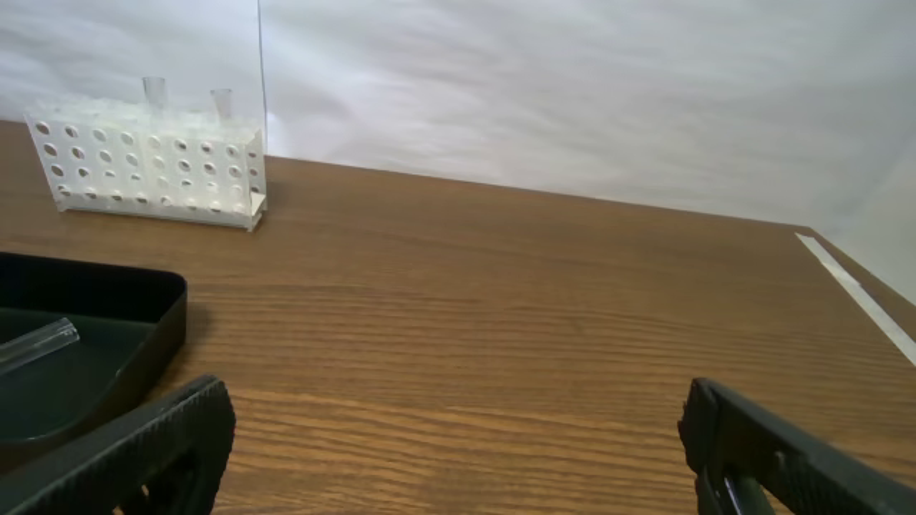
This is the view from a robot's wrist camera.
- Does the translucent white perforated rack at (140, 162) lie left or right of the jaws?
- left
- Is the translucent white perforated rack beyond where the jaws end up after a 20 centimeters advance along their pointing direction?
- yes
